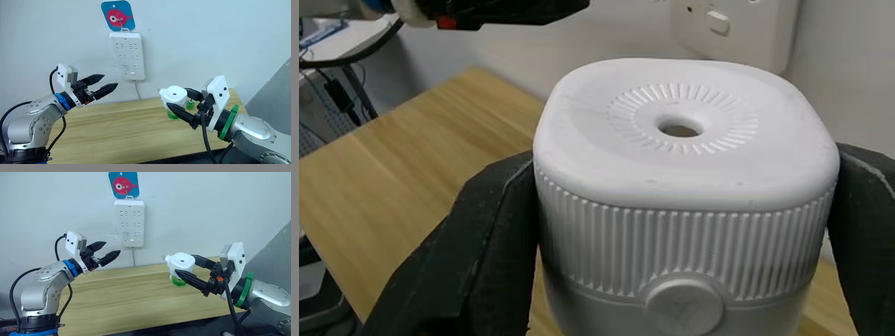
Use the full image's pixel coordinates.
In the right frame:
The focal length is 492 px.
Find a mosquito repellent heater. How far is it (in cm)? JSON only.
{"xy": [682, 201], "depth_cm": 7.4}
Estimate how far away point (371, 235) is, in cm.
48.6
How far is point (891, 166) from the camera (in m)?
0.080
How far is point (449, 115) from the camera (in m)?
0.642
